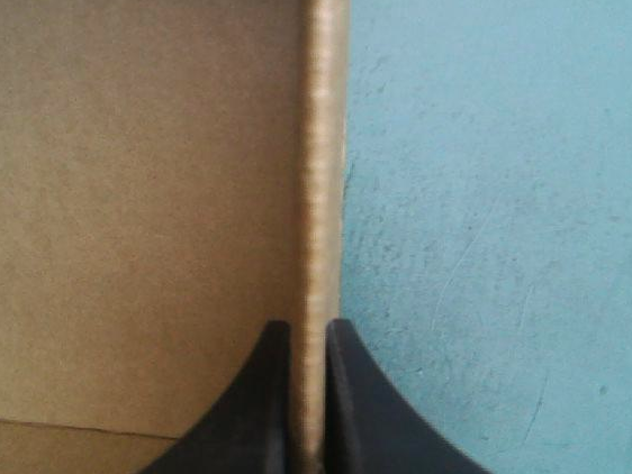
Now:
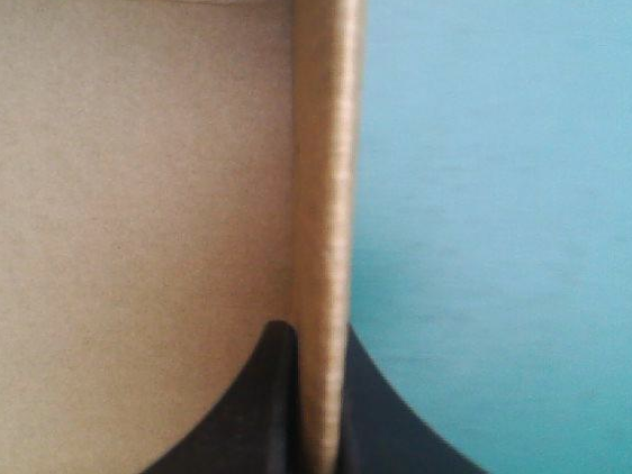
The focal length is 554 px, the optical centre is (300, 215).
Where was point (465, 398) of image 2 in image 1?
out of view
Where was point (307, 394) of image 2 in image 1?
on the gripper
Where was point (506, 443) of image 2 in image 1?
out of view
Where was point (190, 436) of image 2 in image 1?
on the gripper
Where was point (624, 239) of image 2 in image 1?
out of view
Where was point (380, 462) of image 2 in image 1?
on the gripper
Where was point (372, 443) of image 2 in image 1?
on the gripper
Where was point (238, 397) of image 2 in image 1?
on the gripper
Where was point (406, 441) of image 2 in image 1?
on the gripper
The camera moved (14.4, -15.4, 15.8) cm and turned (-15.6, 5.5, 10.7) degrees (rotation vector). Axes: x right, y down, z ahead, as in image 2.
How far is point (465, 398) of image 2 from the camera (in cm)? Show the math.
Same point in image 1: out of view, so can't triangulate
Depth by eye ≈ 18.4 cm
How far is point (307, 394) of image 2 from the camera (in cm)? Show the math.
Same point in image 1: it moves with the camera, so can't triangulate
Depth by eye ≈ 10.1 cm
